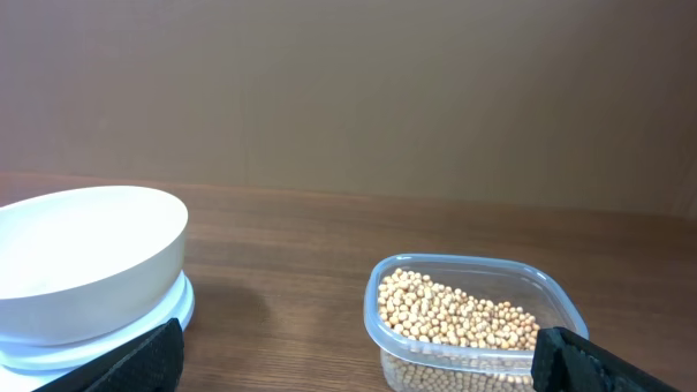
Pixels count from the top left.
The gripper tips — how far from the white bowl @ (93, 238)?
Answer:
38 cm
The gripper tips — how far from the white scale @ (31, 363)?
Answer:
29 cm
